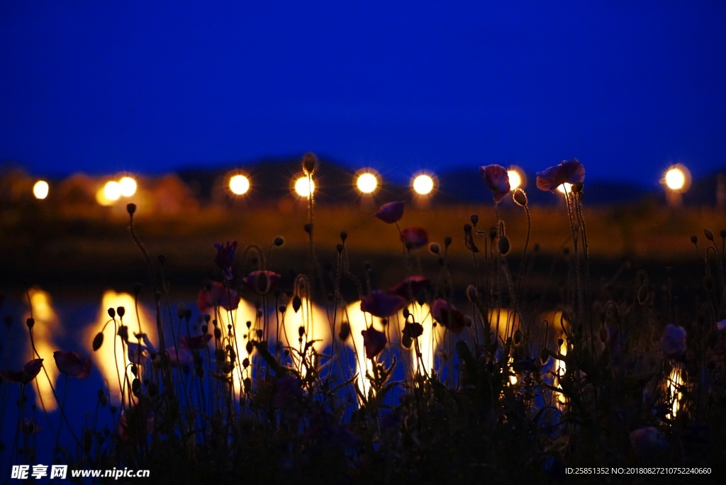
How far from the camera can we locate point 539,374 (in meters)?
2.18

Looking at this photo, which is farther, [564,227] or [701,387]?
[564,227]

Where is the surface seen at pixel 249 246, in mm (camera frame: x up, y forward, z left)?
(-11, 2225, 321)

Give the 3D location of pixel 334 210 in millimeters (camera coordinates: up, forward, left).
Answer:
(1373, 34062, 1218)

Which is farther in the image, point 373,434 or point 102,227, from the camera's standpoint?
point 102,227

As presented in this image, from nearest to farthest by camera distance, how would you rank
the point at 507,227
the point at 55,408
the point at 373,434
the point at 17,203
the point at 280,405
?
the point at 280,405 → the point at 373,434 → the point at 55,408 → the point at 17,203 → the point at 507,227

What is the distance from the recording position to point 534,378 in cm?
219

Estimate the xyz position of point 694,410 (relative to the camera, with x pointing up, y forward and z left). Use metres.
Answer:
(-0.51, 2.36, -1.00)

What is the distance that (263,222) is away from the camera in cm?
2983

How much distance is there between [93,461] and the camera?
229 centimetres

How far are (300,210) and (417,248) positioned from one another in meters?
37.0

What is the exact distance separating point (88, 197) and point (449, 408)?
48358 mm

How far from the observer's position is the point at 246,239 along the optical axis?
26.0 meters

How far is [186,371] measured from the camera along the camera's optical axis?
2178 mm

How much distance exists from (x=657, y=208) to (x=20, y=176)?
78.7 ft

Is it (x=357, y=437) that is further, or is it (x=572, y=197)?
(x=572, y=197)

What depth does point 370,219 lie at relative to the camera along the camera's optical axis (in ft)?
96.0

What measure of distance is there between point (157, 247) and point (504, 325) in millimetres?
17848

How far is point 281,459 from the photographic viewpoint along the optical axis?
1.85 m

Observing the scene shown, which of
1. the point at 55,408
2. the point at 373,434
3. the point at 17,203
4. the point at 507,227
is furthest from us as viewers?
the point at 507,227

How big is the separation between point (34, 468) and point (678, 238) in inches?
863

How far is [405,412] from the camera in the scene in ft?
6.93

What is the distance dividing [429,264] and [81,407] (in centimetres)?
1177
